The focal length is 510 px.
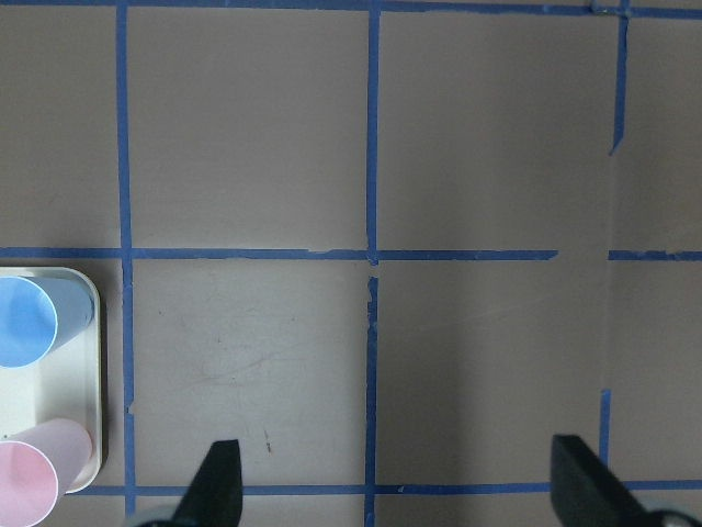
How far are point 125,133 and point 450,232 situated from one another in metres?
0.329

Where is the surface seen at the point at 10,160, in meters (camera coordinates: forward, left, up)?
(0.486, 0.330, 0.100)

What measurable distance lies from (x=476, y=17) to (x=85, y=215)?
1.393ft

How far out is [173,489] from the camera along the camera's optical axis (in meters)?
0.514

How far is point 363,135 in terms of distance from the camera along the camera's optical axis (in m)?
0.496

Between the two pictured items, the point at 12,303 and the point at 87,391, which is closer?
the point at 12,303

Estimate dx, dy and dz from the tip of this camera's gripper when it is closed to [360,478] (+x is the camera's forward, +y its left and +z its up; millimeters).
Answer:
(359, 6, -159)

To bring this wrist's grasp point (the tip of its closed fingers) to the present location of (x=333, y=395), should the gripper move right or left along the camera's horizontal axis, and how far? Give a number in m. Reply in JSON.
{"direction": "left", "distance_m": 0.033}

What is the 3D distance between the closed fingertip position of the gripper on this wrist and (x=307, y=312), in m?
0.351

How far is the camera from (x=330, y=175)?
0.497 meters

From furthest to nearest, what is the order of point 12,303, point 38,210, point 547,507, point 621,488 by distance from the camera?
point 547,507 > point 38,210 > point 12,303 > point 621,488

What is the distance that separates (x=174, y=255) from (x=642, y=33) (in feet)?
1.665

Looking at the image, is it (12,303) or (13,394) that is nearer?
(12,303)

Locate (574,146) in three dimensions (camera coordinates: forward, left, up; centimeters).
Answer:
(50.3, -21.8, 11.8)

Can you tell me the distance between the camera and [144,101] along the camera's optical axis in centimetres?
48.7

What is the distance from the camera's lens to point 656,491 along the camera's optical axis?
0.531 meters

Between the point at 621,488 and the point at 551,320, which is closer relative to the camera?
the point at 621,488

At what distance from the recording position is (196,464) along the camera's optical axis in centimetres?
51.3

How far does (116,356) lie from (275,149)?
257mm

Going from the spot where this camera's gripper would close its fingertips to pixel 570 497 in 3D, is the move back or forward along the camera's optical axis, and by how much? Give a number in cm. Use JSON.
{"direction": "back", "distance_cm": 2.8}

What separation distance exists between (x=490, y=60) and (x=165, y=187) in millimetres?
339

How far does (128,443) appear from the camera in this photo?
1.670 ft

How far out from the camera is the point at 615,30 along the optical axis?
1.629 feet

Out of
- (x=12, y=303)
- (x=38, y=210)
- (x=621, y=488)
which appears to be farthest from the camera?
(x=38, y=210)

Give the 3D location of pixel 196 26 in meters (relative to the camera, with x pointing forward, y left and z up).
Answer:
(0.483, 0.149, 0.227)

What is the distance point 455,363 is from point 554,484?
376mm

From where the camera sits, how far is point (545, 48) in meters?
0.496
